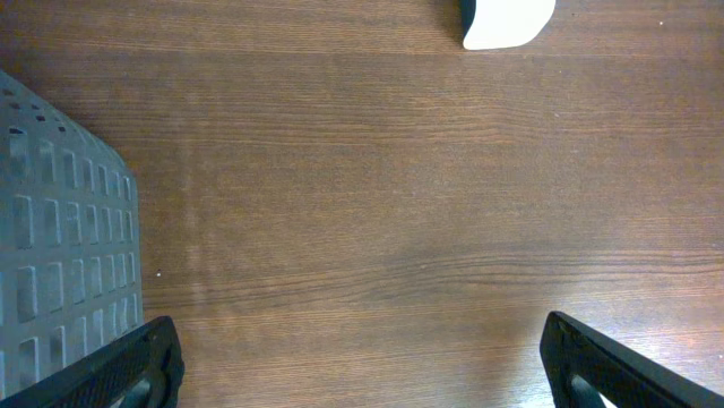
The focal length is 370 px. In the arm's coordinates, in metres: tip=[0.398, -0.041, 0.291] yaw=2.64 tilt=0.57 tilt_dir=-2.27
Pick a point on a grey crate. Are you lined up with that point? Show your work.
Grey crate: at (71, 306)
Spot straight below the gripper: (326, 265)
Gap right in the image ≈ -0.164 m
Gap up in the image ≈ -0.018 m
Image right, in the arm's axes = (cos(yaw), sin(yaw)) = (cos(2.64), sin(2.64)) = (-0.877, 0.481)
Image up, in the arm's axes = (-sin(yaw), cos(yaw)) = (-0.481, -0.877)
Move = gap right × image right + gap up × image up = -0.164 × (-0.877, 0.481) + (-0.018) × (-0.481, -0.877) = (0.152, -0.063) m
Goal = tip + move = (0.398, -0.041) + (0.152, -0.063) = (0.550, -0.104) m
Distance to move = √(0.152² + (-0.063)²) = 0.165 m
Lined up (within 0.02 m)? 0.165 ≥ 0.02, so no
